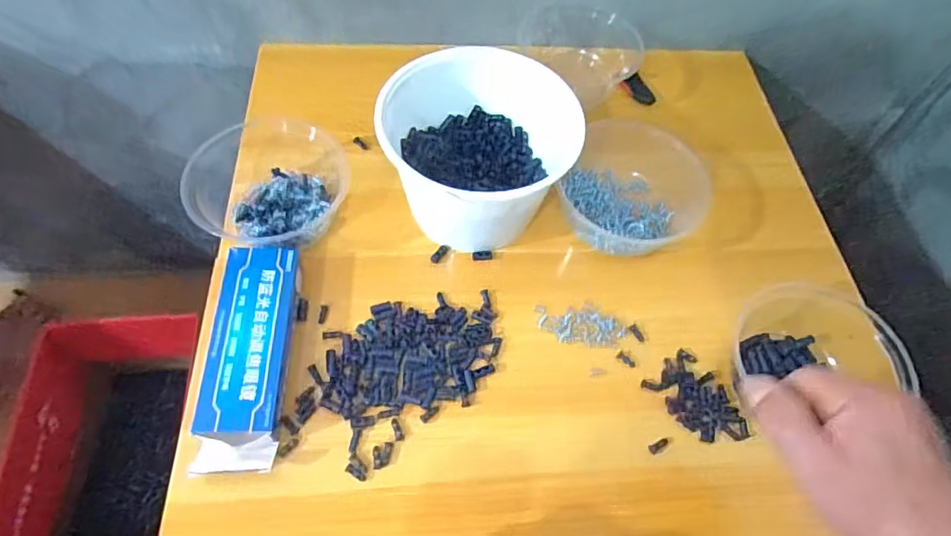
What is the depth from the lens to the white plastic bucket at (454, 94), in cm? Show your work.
Edges: (376, 138), (585, 138)
Real size parallel to the image plane ≈ 18.8 cm
Size in pixels = 585 - 376 = 209 px
Focal length ≈ 540 px
Distance from the camera = focal length × real size / size in pixels = 540 × 18.8 / 209 = 48.6 cm
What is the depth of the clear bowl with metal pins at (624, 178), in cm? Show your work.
Edges: (557, 186), (711, 186)
Real size parallel to the image plane ≈ 14.5 cm
Size in pixels = 711 - 557 = 154 px
Distance from the camera = focal length × real size / size in pixels = 540 × 14.5 / 154 = 50.8 cm
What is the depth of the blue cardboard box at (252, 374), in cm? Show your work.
Edges: (259, 247), (228, 472)
Real size parallel to the image plane ≈ 17.7 cm
Size in pixels = √((259 - 228)² + (472 - 247)²) = 227 px
Distance from the camera = focal length × real size / size in pixels = 540 × 17.7 / 227 = 42.1 cm
